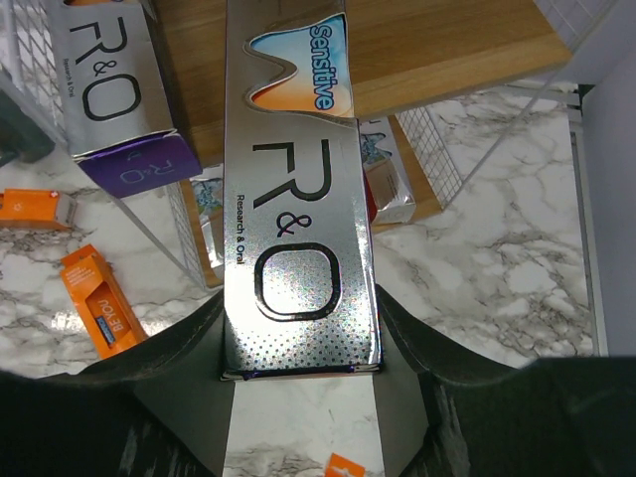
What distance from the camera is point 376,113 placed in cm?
22.9

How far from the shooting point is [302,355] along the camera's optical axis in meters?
0.11

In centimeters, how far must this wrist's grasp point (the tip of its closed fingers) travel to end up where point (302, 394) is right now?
29.6

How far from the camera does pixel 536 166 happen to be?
20.35 inches

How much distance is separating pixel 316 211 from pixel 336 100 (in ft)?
0.14

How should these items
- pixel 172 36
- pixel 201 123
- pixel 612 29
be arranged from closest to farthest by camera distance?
pixel 201 123, pixel 172 36, pixel 612 29

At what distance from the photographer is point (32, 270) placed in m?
0.43

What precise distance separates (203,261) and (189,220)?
56mm

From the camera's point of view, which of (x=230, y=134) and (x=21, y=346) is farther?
(x=21, y=346)

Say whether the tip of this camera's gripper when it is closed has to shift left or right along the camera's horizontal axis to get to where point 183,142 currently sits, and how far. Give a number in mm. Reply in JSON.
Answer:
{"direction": "left", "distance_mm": 57}

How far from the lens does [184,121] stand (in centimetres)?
20.3

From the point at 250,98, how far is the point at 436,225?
15.09 inches

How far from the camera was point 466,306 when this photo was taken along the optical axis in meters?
0.45

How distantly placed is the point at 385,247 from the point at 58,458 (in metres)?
0.43

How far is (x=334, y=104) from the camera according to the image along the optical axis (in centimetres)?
13.6

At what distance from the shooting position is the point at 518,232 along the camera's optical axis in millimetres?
484

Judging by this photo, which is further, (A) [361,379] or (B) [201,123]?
(A) [361,379]

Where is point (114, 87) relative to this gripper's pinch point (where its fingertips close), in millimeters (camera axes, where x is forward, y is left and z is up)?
(28, 88, 90)

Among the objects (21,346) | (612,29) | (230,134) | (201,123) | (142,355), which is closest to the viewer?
(142,355)

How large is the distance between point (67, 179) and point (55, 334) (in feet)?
0.61

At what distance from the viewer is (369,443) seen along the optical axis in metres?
0.40

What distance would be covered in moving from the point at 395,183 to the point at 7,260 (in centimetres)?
44.6

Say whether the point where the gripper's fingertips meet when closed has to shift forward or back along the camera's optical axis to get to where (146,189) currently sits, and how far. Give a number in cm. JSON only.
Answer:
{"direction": "forward", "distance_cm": 5.2}

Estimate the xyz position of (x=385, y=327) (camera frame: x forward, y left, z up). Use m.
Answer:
(0.102, -0.017, -0.023)

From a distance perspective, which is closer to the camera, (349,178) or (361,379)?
(349,178)

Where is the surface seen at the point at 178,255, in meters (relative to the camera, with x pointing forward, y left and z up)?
(0.450, 0.165, -0.018)

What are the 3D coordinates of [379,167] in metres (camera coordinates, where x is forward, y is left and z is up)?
(0.439, -0.065, 0.082)
